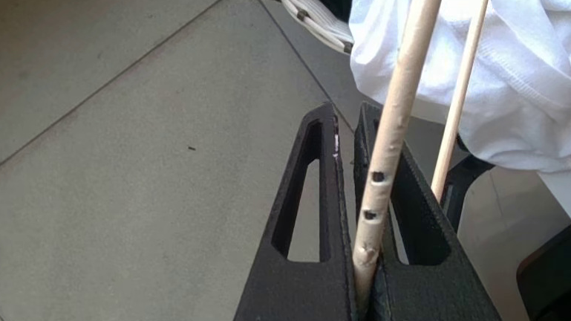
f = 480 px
larger camera distance point x=511, y=305 or point x=106, y=175	point x=106, y=175
point x=10, y=287 distance to camera (millimeters)	800
real distance point x=106, y=175 to point x=550, y=6 (millimeters)	652
point x=168, y=225 z distance from camera (millimeters)	777
point x=98, y=241 compared to point x=508, y=140, nearer	point x=508, y=140
point x=550, y=6 depth from viewpoint (millimeters)	315
est. distance point x=511, y=305 to point x=508, y=140 (millimeters)	175
point x=10, y=287 ↔ point x=98, y=241 distance (millimeters)	164
